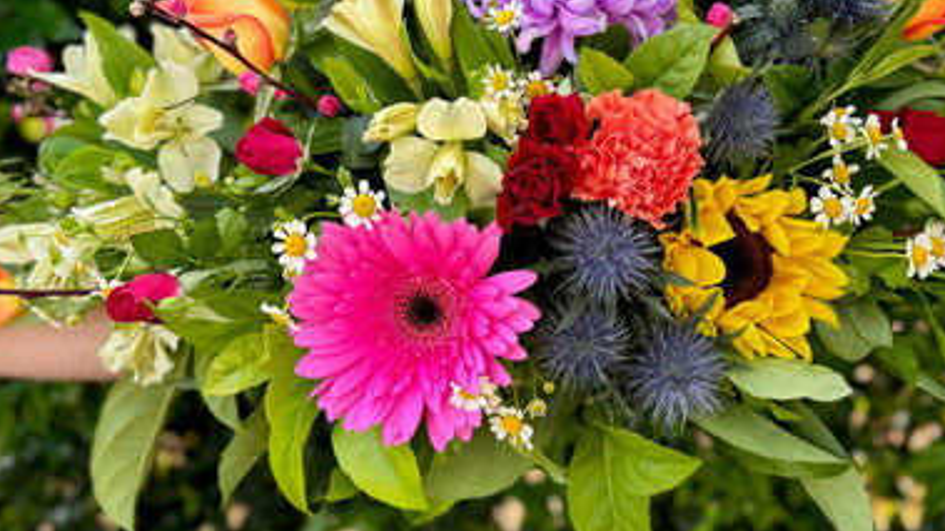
Give me the range from the camera to the pink gerbera daisy seen at <407, 322>.
(A) 0.242 m
(B) 2.382 m
(C) 1.111 m
(D) 0.519 m
=> D
Tell me if the orange carnation seen at <639, 153> is wider than 0.06 m.
(A) Yes
(B) No
=> B
Determine whether the pink gerbera daisy seen at <407, 322> is narrower than 0.21 m.
(A) Yes
(B) No
=> A
Where along the depth axis is the orange carnation seen at <639, 153>, counting from the camera?
(A) 2.312 m
(B) 0.499 m
(C) 1.387 m
(D) 0.832 m
=> B
